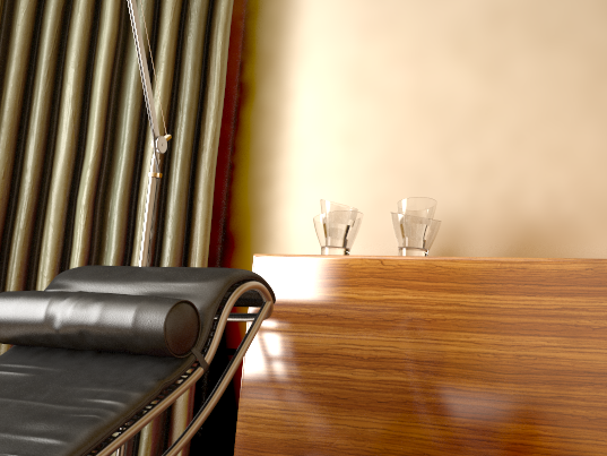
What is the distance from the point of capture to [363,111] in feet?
11.4

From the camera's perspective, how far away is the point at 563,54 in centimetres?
310

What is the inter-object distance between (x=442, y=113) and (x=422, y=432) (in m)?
1.13

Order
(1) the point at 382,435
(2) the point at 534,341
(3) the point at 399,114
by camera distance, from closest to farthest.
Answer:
1. (2) the point at 534,341
2. (1) the point at 382,435
3. (3) the point at 399,114

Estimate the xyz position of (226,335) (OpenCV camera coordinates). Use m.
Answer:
(-0.27, 0.38, 3.61)

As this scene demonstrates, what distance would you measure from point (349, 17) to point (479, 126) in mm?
678

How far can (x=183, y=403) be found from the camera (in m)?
3.34

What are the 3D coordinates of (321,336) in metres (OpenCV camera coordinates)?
(0.05, 0.31, 2.89)

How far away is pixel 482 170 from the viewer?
319cm

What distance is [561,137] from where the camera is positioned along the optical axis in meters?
3.06

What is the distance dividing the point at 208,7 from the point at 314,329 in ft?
4.38

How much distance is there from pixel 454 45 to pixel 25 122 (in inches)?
58.3

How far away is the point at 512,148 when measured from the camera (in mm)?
3143

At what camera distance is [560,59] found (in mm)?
3104

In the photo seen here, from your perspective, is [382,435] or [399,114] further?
[399,114]

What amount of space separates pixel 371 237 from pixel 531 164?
603 millimetres

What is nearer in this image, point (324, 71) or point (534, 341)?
point (534, 341)

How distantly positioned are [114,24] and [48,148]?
0.48m

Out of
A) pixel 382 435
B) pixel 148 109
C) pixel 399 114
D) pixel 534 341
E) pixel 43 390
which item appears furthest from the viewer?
pixel 399 114

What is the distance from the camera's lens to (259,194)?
11.9 feet

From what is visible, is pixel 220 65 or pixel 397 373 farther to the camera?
pixel 220 65

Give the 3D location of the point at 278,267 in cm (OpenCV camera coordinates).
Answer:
(-7, 12, 301)

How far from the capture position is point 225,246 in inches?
145
